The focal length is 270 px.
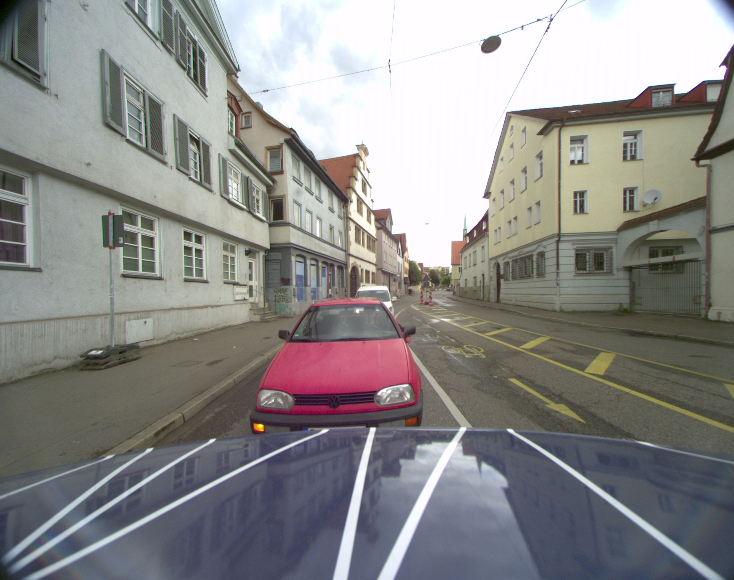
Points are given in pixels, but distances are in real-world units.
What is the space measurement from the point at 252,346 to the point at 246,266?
5.46 metres

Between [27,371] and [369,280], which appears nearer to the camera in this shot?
[27,371]

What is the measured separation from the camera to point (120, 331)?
6.08 metres

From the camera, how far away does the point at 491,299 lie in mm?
26544

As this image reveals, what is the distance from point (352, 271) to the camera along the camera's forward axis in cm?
2620

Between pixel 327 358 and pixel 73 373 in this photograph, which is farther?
pixel 73 373

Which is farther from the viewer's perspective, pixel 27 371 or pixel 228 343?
pixel 228 343

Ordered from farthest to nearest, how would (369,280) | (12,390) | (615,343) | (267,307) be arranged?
(369,280), (267,307), (615,343), (12,390)

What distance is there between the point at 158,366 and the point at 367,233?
85.8 ft

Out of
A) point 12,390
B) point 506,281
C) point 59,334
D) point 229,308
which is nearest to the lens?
point 12,390

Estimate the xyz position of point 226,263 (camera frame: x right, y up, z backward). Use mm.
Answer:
(-5539, 1063, -10699)

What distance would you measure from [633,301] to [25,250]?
74.8 feet

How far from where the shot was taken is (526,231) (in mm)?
18766

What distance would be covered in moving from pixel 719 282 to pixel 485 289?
1880 centimetres

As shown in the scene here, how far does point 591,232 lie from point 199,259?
63.4ft

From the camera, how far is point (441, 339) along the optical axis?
875 cm

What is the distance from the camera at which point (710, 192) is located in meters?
10.2

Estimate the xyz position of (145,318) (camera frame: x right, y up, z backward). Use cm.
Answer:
(-550, -71, -677)

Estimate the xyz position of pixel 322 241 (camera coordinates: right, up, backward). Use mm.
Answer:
(-3050, 3325, -18696)

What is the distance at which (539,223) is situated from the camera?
57.1ft

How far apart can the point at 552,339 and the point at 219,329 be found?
1137cm

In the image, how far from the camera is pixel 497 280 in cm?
2590

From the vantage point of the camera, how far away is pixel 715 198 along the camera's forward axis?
10100mm
